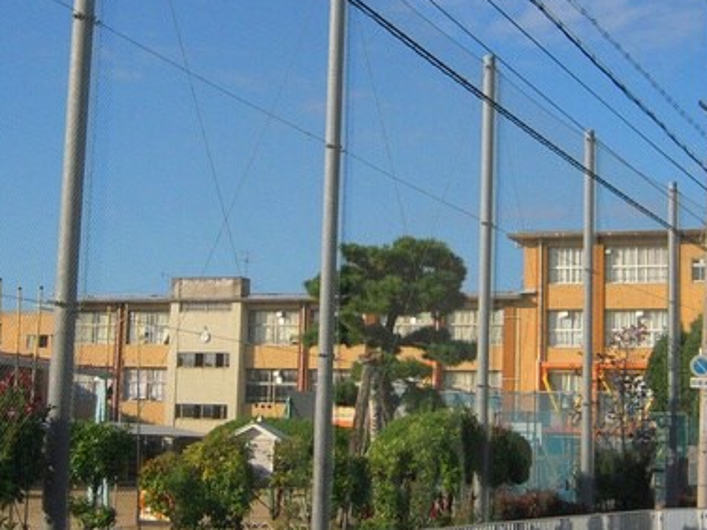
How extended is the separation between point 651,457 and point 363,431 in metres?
12.7

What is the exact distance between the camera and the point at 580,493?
28961 millimetres

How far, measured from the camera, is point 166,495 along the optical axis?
1804 cm

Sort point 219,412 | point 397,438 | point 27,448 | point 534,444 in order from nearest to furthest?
point 27,448 → point 397,438 → point 534,444 → point 219,412

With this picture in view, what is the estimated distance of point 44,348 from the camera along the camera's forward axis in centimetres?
5293

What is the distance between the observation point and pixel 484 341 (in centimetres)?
2416

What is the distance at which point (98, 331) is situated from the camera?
155 ft

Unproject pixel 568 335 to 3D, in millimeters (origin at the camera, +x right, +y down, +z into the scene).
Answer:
(10006, 3270, 66917)

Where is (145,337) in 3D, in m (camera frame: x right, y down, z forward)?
(-7.14, 2.48, 49.47)

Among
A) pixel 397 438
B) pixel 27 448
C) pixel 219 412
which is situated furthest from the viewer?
pixel 219 412

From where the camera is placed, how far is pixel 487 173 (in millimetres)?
24770

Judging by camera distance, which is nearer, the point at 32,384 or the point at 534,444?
the point at 32,384

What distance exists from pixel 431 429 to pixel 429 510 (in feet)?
5.11

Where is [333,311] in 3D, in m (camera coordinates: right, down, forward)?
(-0.26, 0.60, 18.67)

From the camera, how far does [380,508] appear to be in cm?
2210

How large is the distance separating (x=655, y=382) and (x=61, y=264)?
44430mm

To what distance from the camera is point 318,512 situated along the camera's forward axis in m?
18.3

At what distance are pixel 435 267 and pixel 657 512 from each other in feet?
25.3

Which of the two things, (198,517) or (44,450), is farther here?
(198,517)

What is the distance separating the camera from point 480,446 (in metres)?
23.7

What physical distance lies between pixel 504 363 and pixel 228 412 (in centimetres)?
1686

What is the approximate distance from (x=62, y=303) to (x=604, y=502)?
66.0 feet

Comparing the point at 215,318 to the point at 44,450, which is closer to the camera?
the point at 44,450
